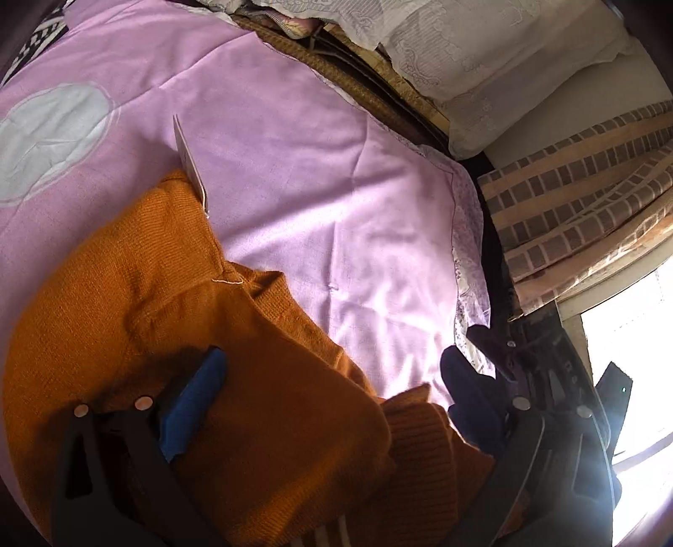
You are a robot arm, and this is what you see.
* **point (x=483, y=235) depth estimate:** 54.8 cm
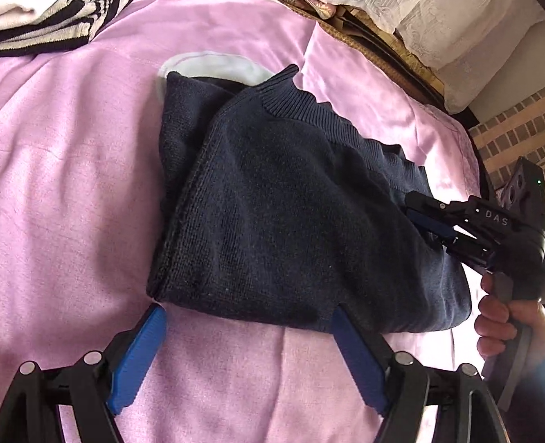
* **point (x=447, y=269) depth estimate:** 25.2 cm
